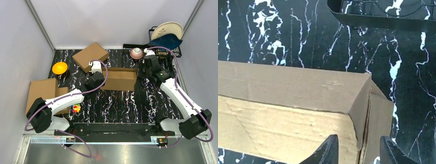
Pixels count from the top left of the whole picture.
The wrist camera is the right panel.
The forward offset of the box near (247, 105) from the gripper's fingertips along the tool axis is 4.2cm.
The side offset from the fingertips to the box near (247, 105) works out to 8.2cm to the left.
